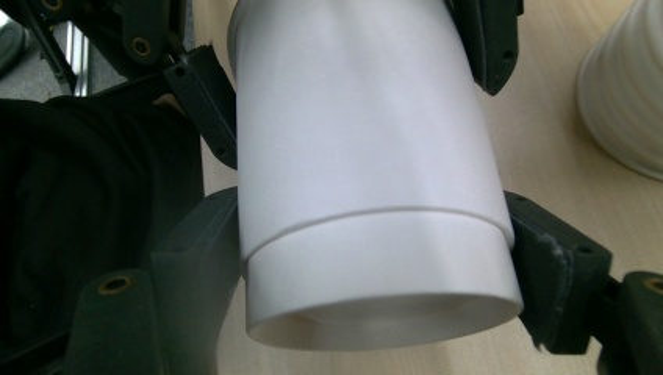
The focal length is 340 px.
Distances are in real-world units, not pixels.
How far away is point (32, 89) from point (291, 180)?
1.26 metres

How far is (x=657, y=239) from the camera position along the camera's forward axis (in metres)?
0.14

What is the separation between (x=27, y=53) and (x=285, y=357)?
130.1cm

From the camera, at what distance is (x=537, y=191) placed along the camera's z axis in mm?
159

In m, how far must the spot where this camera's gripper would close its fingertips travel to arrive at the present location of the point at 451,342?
0.08

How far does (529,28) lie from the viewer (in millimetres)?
182

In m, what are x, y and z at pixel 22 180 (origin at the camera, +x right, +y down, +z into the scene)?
(-0.213, -0.005, 0.233)

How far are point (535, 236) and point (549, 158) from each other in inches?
4.63

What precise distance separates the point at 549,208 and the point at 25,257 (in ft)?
0.97

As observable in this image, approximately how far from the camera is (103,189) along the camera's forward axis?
22.7 cm

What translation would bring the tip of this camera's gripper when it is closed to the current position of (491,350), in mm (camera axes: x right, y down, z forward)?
(60, 64, 32)

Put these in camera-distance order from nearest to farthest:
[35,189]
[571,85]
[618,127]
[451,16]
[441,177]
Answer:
[441,177] < [451,16] < [618,127] < [571,85] < [35,189]

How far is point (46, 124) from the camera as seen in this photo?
0.804 feet

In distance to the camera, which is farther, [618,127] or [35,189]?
[35,189]

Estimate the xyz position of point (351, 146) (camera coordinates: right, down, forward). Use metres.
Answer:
(0.004, -0.007, 0.062)

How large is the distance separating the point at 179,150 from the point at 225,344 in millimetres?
155

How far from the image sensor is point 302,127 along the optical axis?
66 millimetres

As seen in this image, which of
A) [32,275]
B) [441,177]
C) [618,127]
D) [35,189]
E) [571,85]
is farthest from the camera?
[35,189]

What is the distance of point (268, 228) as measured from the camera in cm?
6.2

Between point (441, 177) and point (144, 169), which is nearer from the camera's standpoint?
point (441, 177)

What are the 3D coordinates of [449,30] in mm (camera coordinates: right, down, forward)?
(30, -39, 84)

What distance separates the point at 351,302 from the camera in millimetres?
53

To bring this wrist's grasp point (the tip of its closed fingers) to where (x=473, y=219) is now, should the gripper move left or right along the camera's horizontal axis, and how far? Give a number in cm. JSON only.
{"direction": "right", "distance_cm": 1.7}

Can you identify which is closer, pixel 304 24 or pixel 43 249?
pixel 304 24

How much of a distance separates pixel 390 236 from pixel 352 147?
0.02m

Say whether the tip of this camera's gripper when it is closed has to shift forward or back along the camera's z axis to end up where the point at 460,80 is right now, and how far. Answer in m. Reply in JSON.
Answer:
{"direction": "back", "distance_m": 0.037}

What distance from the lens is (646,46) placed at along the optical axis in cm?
12.3
